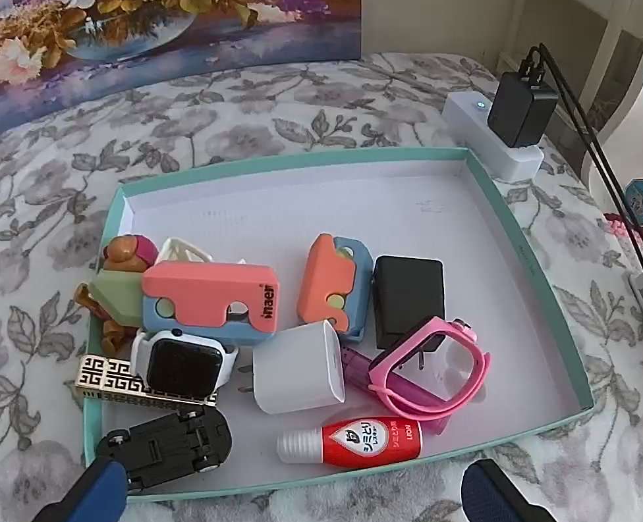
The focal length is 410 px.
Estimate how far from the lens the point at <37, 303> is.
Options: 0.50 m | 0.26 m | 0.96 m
0.26 m

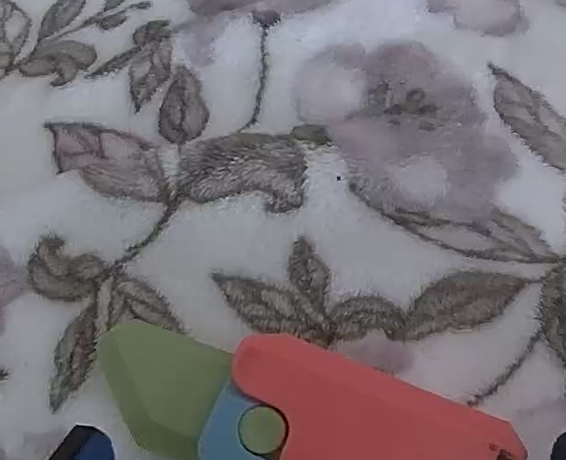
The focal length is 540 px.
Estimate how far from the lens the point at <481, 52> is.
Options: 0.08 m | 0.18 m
0.18 m

